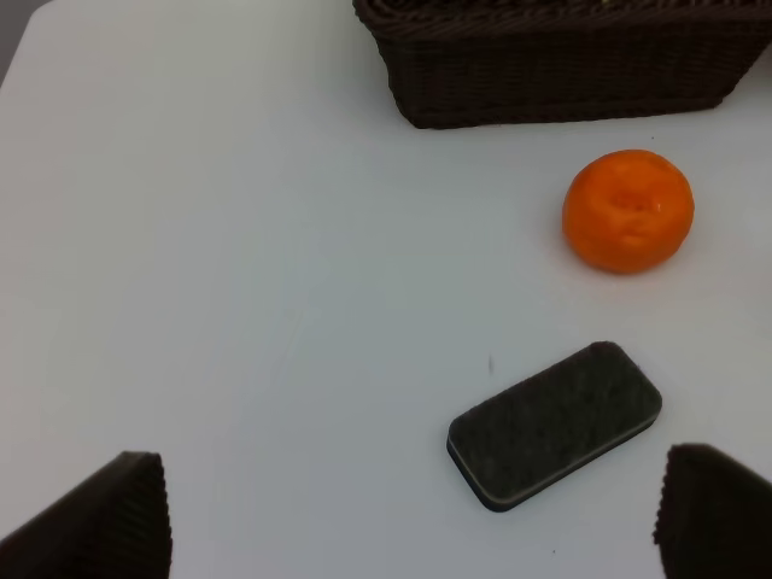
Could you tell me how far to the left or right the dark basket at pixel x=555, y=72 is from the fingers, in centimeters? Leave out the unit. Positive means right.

10.5

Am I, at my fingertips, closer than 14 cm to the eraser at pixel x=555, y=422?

No.

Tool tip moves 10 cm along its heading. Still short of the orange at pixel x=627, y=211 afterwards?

Yes.

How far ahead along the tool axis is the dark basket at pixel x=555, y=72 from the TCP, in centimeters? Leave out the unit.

39.6

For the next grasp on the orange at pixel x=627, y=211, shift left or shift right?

right

